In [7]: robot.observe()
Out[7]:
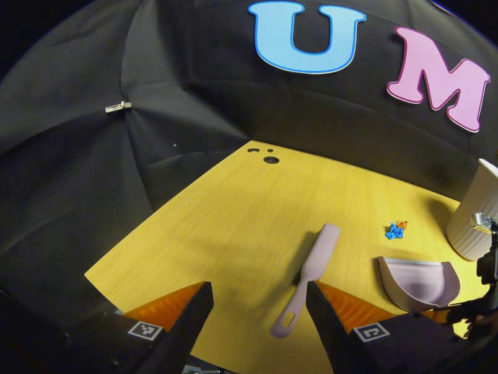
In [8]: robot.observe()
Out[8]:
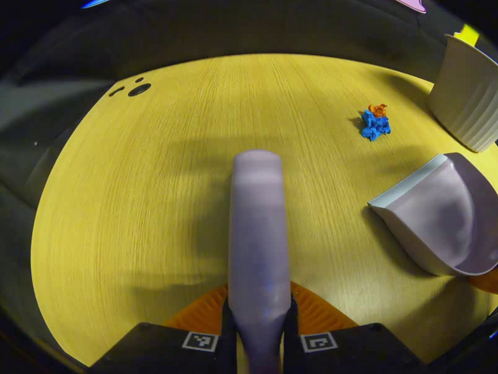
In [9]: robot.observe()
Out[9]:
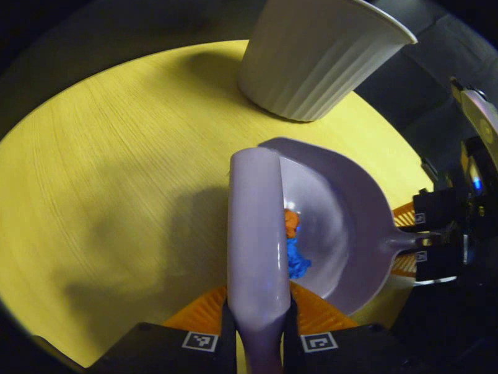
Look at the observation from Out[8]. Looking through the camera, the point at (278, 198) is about 13.5 centimeters away.
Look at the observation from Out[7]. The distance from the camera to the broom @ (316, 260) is 27.0 centimeters.
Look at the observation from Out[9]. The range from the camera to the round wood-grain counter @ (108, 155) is 18.0 centimeters.
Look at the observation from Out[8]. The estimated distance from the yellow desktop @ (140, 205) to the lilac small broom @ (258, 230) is 14.2 centimeters.
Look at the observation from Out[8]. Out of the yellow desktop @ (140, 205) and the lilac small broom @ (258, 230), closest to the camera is the lilac small broom.
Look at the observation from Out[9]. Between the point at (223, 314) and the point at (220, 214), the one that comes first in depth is the point at (223, 314).
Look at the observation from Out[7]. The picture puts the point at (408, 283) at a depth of 24.6 centimeters.
